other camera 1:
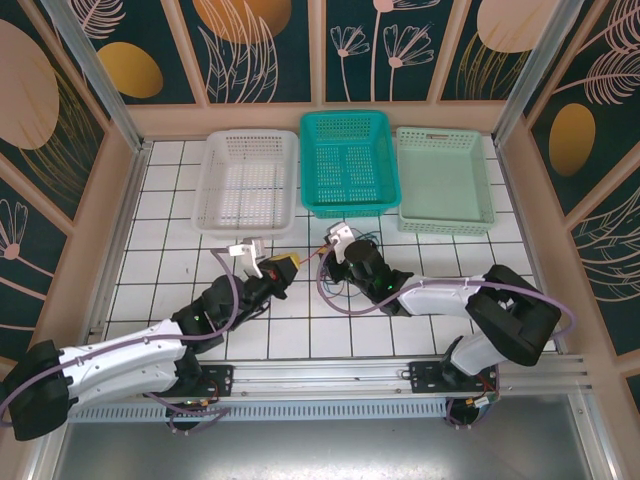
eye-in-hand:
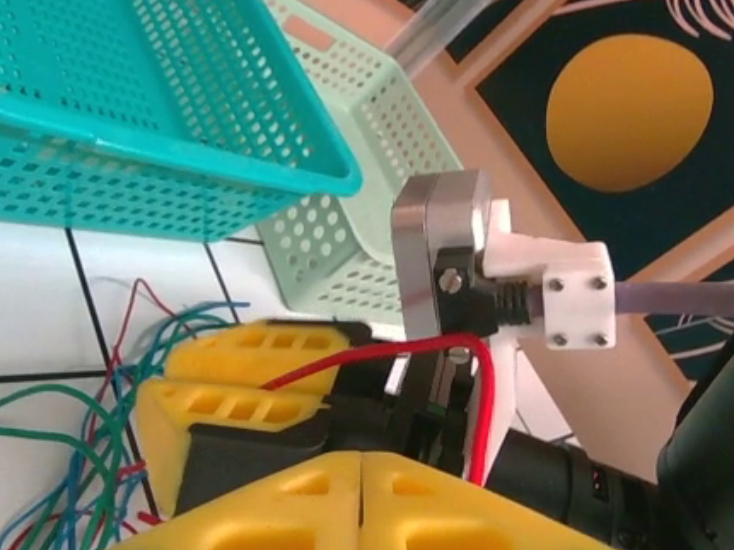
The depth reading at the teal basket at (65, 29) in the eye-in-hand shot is 0.476 m.
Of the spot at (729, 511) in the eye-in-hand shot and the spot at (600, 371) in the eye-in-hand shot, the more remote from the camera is the spot at (600, 371) in the eye-in-hand shot.
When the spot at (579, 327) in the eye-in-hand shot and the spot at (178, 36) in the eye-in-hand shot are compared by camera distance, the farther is the spot at (178, 36) in the eye-in-hand shot.
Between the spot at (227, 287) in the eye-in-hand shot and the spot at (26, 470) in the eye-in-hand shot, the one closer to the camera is the spot at (26, 470) in the eye-in-hand shot.
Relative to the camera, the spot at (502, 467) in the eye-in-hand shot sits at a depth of 0.201 m.
